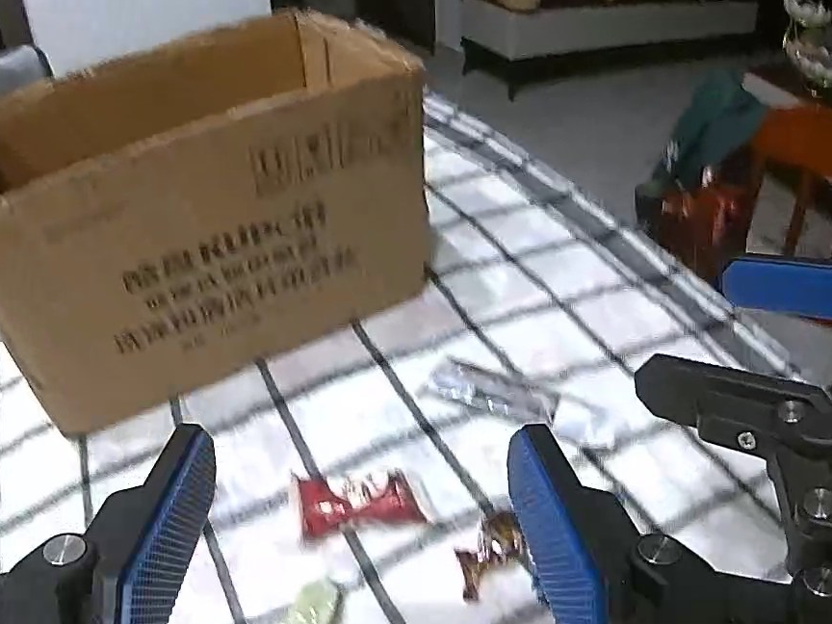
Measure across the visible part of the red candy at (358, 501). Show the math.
Actual span: about 5.1 cm
Edge pixels: (298, 511), (414, 492)
Apparent span = sqrt((414 - 298)^2 + (511 - 492)^2) = 118 px
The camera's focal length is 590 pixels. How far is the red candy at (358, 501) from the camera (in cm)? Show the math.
Distance = focal length * actual span / apparent span = 590 * 5.1 / 118 = 25.5 cm
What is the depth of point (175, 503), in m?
0.094
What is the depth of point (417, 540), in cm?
24.5
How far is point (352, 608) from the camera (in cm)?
22.2
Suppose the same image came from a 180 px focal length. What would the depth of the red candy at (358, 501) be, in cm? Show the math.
Distance = focal length * actual span / apparent span = 180 * 5.1 / 118 = 7.8 cm
